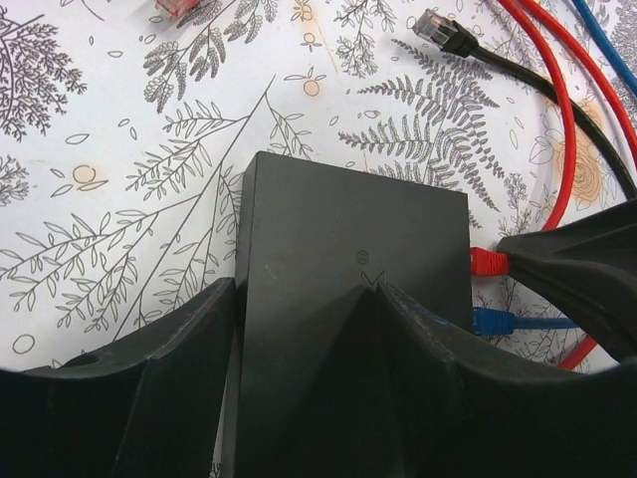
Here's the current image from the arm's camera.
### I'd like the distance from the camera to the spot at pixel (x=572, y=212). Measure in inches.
9.4 inches

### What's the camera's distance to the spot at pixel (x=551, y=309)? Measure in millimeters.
218 millimeters

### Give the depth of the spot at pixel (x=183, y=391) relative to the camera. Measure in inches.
3.5 inches

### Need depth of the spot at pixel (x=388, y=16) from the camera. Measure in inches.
8.3 inches

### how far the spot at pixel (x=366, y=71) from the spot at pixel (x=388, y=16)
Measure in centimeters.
4.0 centimeters

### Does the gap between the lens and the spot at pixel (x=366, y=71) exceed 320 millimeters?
No

